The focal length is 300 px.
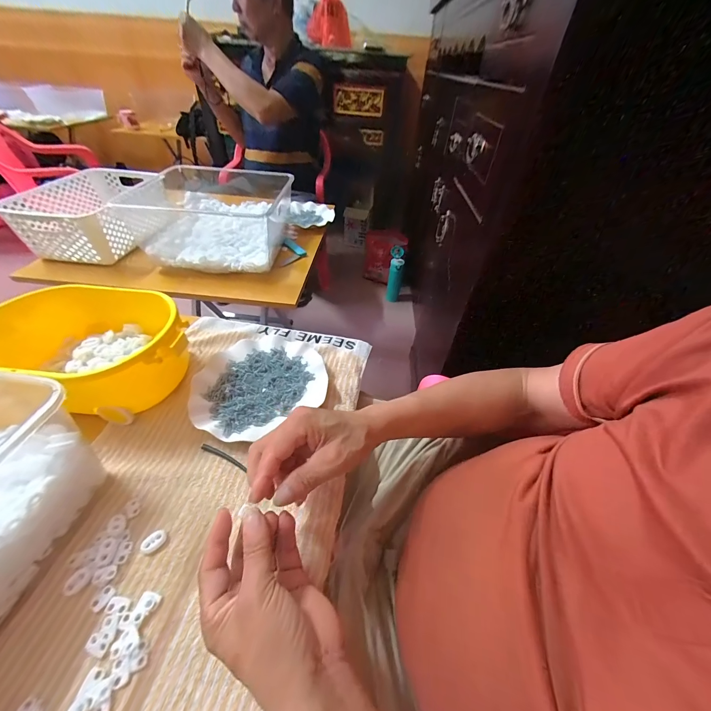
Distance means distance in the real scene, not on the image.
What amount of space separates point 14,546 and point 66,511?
5.0cm

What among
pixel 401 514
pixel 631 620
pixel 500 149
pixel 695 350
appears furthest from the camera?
pixel 500 149

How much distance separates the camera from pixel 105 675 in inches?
9.29

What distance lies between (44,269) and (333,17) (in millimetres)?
1675

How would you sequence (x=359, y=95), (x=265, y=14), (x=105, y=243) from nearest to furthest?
(x=105, y=243) < (x=265, y=14) < (x=359, y=95)

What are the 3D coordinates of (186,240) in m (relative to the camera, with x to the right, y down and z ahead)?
(-0.391, -0.266, 0.694)

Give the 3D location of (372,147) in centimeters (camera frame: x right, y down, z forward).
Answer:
(9.1, -109.4, 158.7)

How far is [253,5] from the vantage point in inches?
35.78

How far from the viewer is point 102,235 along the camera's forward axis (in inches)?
24.83

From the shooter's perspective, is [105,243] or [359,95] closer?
[105,243]

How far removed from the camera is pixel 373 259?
1.546 m

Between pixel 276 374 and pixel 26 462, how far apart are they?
26.3 centimetres

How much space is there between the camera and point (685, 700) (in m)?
0.145

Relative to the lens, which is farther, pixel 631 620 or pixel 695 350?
pixel 695 350

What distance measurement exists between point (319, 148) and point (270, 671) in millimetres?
1492

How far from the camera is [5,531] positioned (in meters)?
0.236

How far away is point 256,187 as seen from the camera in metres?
1.293

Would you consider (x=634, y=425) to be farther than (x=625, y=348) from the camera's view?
No

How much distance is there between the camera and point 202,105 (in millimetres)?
1547

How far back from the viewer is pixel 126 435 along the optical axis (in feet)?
1.265

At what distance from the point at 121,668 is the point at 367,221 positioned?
5.488 feet

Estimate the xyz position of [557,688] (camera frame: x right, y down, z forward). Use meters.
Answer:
(0.125, 0.206, 0.186)

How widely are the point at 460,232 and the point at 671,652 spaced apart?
0.751 m
